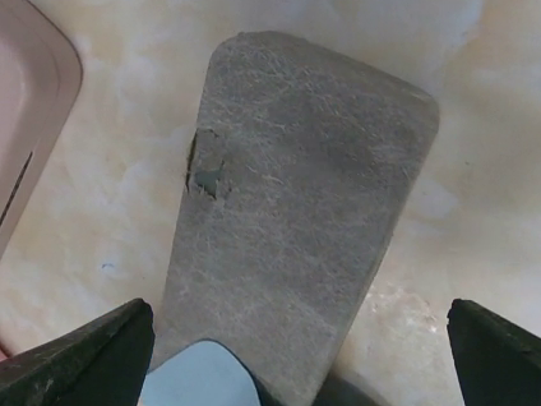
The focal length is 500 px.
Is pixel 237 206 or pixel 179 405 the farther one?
pixel 179 405

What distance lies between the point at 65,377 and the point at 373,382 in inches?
5.68

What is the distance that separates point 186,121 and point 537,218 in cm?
12.8

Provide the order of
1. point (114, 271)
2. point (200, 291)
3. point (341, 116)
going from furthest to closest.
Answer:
point (114, 271) → point (200, 291) → point (341, 116)

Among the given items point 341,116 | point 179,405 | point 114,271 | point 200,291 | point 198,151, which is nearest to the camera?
point 341,116

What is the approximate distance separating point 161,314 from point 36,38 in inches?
4.18

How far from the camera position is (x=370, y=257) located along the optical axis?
5.79 inches

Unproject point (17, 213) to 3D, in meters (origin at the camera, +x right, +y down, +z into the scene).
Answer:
(-0.116, 0.005, 0.239)

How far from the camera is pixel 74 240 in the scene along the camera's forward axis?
0.24 m

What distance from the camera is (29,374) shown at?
0.09 metres

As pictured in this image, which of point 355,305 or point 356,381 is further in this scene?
point 356,381

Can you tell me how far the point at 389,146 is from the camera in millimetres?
133

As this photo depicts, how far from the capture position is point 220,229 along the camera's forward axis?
0.537 ft

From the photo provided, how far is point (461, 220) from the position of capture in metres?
0.17

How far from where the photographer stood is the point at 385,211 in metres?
0.14

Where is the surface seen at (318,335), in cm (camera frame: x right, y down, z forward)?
(1.6, 4.4, 16.5)

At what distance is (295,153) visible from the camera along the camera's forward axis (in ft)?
0.47

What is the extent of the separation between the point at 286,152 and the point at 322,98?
1.9 cm

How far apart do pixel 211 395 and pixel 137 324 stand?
0.230 feet

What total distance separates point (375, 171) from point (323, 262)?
0.112 ft

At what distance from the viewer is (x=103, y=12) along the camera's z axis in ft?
0.62

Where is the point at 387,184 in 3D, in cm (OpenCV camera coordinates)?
(3.2, -0.5, 13.7)

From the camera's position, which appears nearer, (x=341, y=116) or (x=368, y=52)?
(x=341, y=116)
